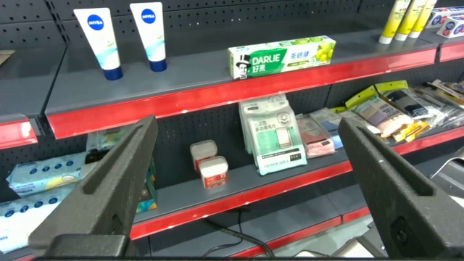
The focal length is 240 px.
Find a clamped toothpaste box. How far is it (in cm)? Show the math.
Location: (36, 177)
Edges: (44, 160), (52, 188)
Size in pixels = sqrt((52 - 44)**2 + (188 - 160)**2) = 29 px
Real size ~ 9.0 cm
Depth = focal length * real size / size in pixels = 240 * 9.0 / 29 = 74.5 cm
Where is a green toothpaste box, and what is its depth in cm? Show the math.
Location: (264, 59)
Edges: (280, 41), (284, 71)
Size in pixels = sqrt((284 - 280)**2 + (71 - 41)**2) = 30 px
Real size ~ 5.7 cm
Depth = focal length * real size / size in pixels = 240 * 5.7 / 30 = 45.6 cm
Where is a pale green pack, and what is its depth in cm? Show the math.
Location: (279, 155)
Edges: (266, 105), (283, 169)
Size in pixels = sqrt((283 - 266)**2 + (169 - 105)**2) = 66 px
Real size ~ 22.7 cm
Depth = focal length * real size / size in pixels = 240 * 22.7 / 66 = 82.5 cm
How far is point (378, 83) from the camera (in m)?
1.05
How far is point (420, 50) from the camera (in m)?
0.58
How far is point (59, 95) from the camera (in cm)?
43.1
